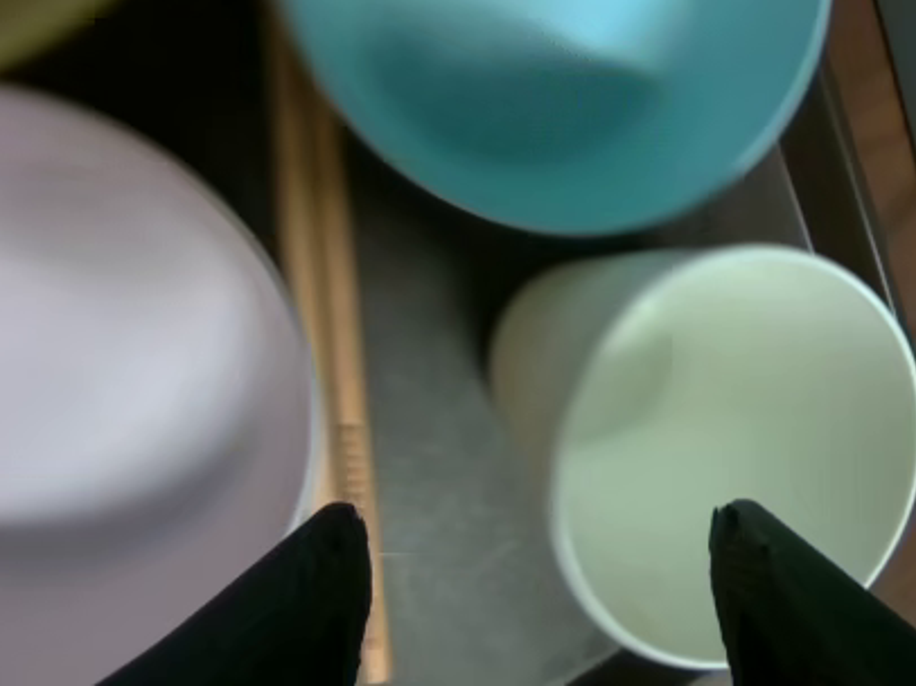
Compared with the fingertips, the light-blue bowl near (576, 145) sits off to the side by 1.2 centimetres to the right.
In the gripper's camera frame, the direction toward the light-blue bowl is up.
The forward distance from the fingertips along the gripper's pointing direction to the light-blue bowl is 11.5 centimetres.
